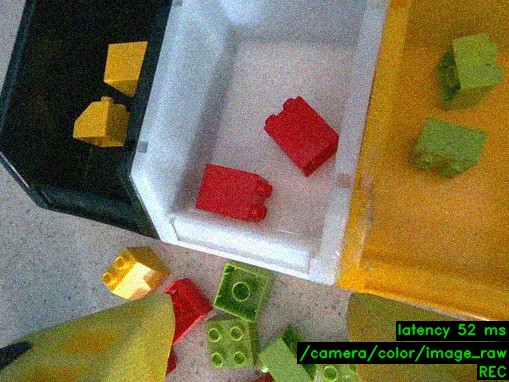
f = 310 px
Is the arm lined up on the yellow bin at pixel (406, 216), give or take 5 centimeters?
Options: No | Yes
No
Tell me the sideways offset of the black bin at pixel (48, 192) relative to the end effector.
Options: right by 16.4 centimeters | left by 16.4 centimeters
left by 16.4 centimeters
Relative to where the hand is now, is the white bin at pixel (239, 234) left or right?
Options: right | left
left
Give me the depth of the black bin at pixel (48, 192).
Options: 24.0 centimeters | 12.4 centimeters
24.0 centimeters
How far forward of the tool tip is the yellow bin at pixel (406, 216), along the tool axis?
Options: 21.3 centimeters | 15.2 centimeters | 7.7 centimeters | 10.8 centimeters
10.8 centimeters
